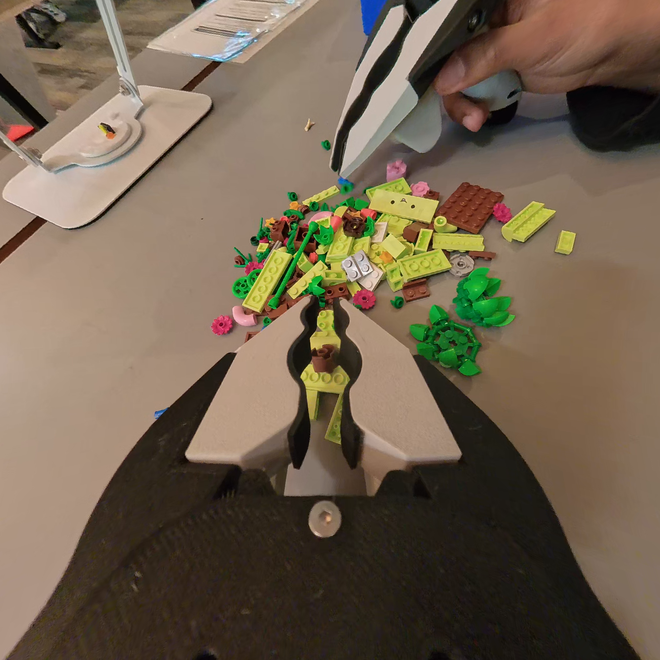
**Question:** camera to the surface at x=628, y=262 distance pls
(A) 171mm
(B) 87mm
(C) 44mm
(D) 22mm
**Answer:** (A) 171mm

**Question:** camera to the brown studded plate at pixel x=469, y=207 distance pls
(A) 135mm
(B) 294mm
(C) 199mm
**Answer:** (C) 199mm

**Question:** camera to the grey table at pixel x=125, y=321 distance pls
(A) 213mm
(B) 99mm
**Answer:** (A) 213mm

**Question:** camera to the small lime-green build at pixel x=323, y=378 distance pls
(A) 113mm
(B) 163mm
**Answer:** (B) 163mm

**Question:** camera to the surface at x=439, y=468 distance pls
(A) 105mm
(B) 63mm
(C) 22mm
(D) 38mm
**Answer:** (B) 63mm

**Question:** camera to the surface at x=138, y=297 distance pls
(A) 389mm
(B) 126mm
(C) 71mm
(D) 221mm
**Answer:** (D) 221mm

